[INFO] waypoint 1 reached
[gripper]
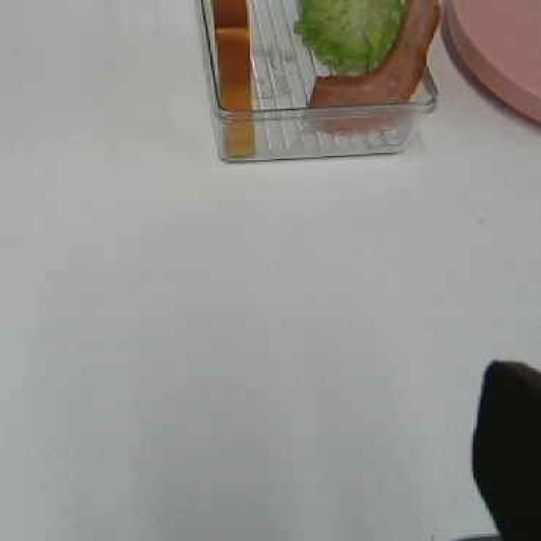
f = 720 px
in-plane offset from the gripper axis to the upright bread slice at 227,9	1.1 inches right, then 1.7 inches up
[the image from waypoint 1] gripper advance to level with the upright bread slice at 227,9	11.5 inches
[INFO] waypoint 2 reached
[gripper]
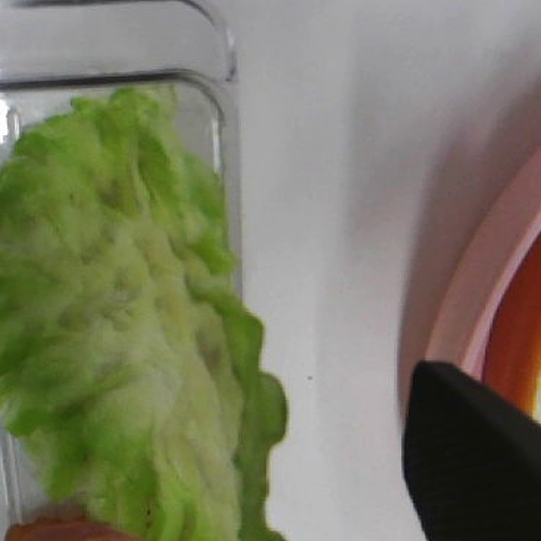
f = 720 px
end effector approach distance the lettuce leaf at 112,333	1.5 inches
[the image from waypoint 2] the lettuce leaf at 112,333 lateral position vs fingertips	0.6 inches left
